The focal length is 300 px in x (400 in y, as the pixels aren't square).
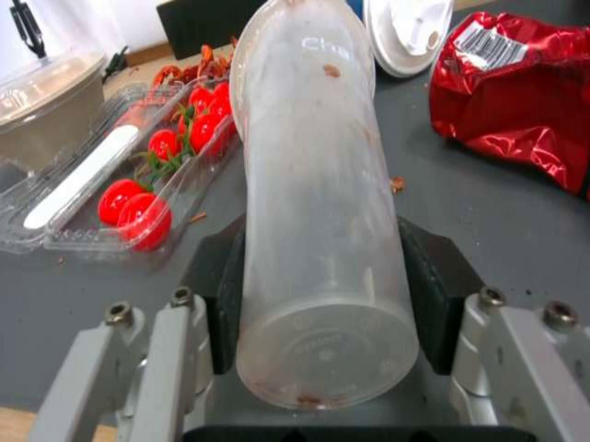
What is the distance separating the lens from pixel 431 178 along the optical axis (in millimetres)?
181

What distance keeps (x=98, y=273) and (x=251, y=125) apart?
0.165 m

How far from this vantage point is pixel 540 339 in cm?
6.7

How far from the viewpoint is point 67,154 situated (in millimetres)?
365

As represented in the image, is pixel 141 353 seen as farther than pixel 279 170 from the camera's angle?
No

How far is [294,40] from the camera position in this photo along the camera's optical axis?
0.134 m

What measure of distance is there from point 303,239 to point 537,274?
0.105 meters

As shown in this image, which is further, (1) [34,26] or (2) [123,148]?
(1) [34,26]

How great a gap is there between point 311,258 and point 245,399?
0.221ft

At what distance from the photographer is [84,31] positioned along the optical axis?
743mm

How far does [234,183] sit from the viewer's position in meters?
0.240

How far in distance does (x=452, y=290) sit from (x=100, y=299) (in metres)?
0.214

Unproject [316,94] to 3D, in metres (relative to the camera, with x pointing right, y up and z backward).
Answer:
(0.008, 0.039, -0.120)

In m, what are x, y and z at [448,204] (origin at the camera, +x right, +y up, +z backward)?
(0.084, 0.007, -0.164)

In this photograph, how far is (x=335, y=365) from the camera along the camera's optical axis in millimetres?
100

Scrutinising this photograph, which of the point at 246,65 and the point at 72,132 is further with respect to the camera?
the point at 72,132

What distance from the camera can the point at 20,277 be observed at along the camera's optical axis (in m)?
0.242

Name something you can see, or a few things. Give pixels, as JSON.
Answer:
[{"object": "clear plastic cup", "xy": [314, 185]}]
